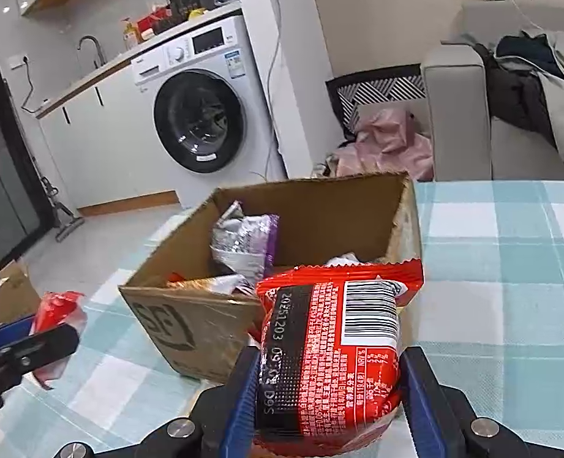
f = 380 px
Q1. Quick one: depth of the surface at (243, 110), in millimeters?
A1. 1752 millimeters

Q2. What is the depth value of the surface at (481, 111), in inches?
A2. 45.7 inches

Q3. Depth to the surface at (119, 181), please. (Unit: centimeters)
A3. 258.5 centimeters

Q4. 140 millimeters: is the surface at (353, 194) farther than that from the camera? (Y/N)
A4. Y

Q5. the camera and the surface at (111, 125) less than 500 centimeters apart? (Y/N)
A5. Y

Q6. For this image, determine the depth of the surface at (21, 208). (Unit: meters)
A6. 2.570 meters

